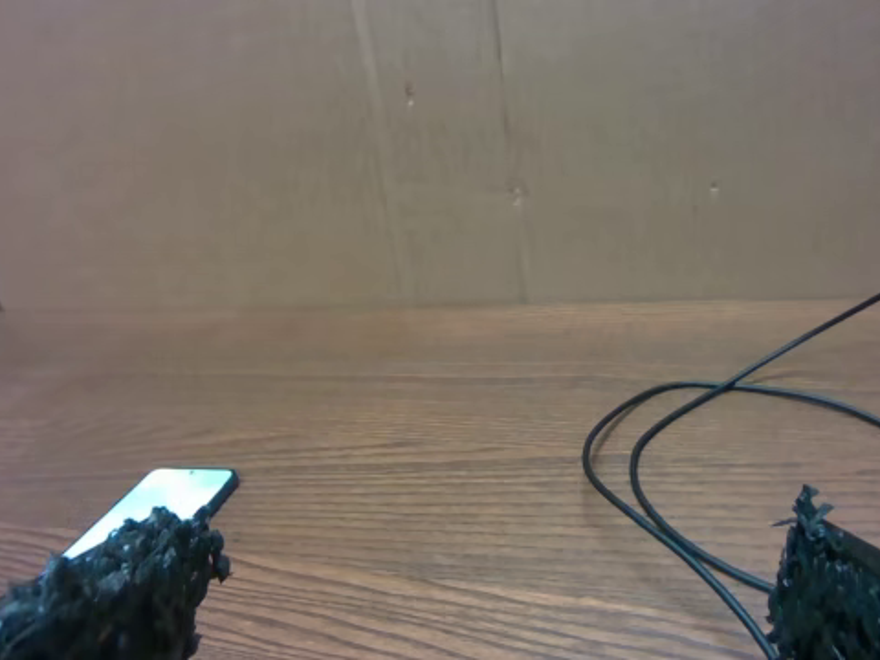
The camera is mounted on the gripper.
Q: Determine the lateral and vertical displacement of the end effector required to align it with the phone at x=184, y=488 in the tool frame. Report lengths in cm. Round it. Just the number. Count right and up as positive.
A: -22, -21
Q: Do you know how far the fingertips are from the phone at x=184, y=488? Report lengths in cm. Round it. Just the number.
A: 40
